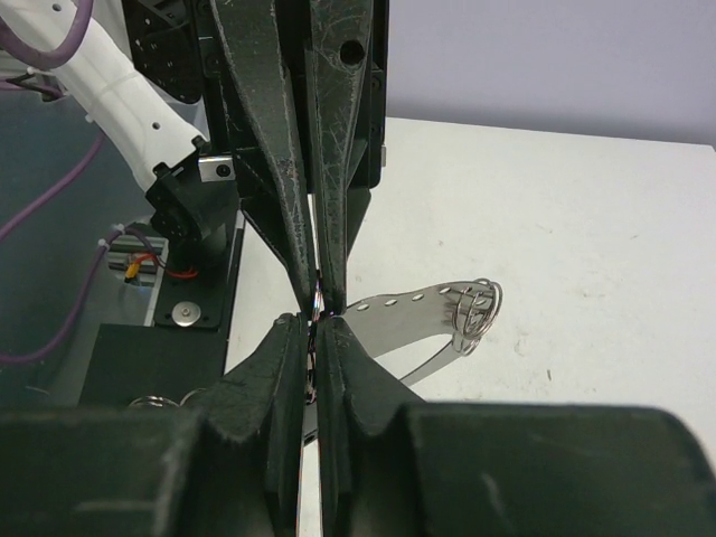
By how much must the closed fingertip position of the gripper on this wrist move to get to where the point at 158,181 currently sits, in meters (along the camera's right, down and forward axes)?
(-0.162, -0.095, 0.268)

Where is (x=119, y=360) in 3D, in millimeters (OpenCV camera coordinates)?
(-240, 92, 468)

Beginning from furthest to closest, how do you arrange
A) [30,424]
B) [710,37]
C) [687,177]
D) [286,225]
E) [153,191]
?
[687,177] > [710,37] > [153,191] > [286,225] > [30,424]

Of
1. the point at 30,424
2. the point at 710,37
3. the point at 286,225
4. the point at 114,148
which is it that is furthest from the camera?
the point at 710,37

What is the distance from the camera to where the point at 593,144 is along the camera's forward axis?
0.763 meters

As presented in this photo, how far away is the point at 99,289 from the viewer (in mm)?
509

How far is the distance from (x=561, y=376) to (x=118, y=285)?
494 millimetres

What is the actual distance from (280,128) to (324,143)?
0.014 metres

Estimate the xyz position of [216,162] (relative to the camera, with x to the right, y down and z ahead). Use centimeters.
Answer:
(-5.9, -4.4, 19.8)

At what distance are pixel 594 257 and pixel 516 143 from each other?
0.687 ft

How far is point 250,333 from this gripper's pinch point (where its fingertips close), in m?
0.381

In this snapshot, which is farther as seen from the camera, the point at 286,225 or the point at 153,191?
the point at 153,191

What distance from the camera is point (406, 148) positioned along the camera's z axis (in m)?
0.701

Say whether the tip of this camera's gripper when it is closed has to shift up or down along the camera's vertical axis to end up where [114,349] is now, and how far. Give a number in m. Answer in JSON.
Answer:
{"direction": "down", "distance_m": 0.064}

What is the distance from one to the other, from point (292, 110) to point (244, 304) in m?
0.405

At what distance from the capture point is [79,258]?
0.525m

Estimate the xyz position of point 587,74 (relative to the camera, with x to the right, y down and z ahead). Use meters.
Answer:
(0.322, -0.274, 0.705)

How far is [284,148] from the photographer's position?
0.145m

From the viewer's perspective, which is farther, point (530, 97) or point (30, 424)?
point (530, 97)

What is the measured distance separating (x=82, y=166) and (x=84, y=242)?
0.103 metres

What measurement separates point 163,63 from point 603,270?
56.4 centimetres

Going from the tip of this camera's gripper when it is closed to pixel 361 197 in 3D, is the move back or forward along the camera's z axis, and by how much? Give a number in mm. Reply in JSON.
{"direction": "forward", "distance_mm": 48}

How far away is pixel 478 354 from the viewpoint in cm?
54.0

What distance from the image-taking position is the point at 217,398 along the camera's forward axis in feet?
0.266

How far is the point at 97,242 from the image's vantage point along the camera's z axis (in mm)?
539

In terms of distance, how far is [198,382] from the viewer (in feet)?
1.542

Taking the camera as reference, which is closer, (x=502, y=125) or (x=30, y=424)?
(x=30, y=424)
